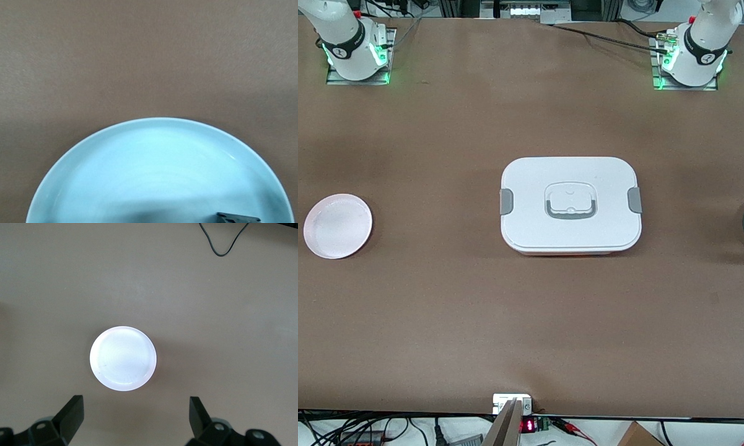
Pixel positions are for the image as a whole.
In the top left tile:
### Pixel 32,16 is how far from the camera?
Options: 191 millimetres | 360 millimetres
191 millimetres

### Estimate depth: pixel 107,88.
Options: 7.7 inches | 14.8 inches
7.7 inches

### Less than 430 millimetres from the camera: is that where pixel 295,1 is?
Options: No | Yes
Yes

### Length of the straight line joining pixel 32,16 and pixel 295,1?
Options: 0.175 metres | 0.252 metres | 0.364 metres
0.175 metres

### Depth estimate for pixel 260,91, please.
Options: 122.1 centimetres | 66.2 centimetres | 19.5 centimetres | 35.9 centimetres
19.5 centimetres

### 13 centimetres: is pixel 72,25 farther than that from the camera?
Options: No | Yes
Yes

